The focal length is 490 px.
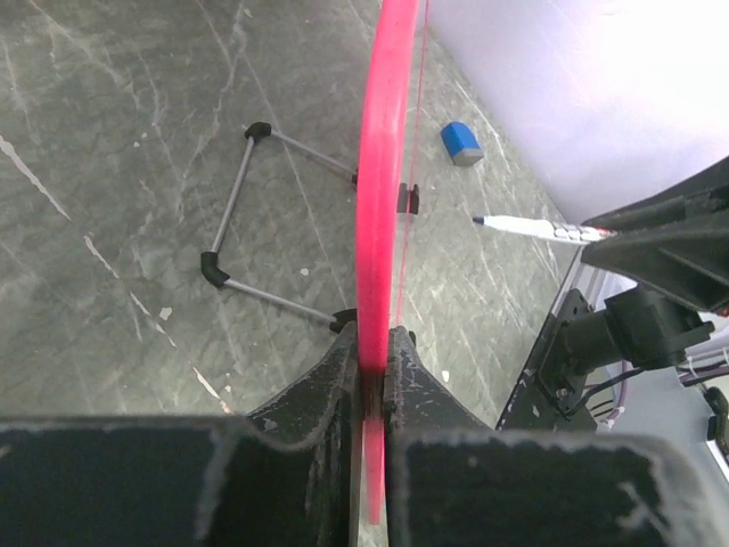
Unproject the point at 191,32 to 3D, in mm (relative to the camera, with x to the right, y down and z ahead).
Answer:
(-141, -199, 414)

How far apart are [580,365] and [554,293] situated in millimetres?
109

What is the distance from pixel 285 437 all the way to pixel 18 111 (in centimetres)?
32.5

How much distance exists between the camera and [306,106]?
1.534 feet

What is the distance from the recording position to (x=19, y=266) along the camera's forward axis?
0.272 meters

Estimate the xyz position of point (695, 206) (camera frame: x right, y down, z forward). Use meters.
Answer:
(0.168, -0.034, 0.236)

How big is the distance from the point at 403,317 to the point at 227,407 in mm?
179

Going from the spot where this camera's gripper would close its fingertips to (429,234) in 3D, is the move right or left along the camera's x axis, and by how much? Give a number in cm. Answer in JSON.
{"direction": "right", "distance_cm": 6.4}

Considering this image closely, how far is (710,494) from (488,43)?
75.6cm

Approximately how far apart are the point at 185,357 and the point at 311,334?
95mm

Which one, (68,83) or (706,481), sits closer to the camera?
(68,83)

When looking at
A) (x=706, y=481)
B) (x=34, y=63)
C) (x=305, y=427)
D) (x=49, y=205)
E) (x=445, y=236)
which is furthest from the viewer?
(x=706, y=481)

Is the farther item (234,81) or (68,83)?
(234,81)

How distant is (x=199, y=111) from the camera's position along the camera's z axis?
387mm

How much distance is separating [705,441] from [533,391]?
0.472 meters

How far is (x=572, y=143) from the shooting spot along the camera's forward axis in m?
0.743

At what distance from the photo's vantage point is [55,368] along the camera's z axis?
263 mm

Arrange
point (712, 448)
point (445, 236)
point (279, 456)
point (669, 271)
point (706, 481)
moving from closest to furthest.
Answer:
point (279, 456) → point (669, 271) → point (445, 236) → point (706, 481) → point (712, 448)

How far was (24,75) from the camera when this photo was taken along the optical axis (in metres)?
0.315

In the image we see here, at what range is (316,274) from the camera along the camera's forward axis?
0.395m

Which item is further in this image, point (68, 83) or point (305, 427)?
point (68, 83)

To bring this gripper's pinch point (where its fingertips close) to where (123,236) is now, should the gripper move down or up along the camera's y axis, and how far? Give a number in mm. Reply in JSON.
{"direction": "up", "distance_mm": 41}

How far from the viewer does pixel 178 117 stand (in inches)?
14.66

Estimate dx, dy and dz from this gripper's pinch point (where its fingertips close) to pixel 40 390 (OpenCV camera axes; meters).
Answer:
(-0.166, 0.040, 0.106)

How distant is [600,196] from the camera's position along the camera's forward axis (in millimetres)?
758

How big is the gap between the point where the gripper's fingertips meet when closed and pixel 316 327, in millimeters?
230

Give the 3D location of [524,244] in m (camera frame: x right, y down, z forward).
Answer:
(0.210, -0.038, 0.630)
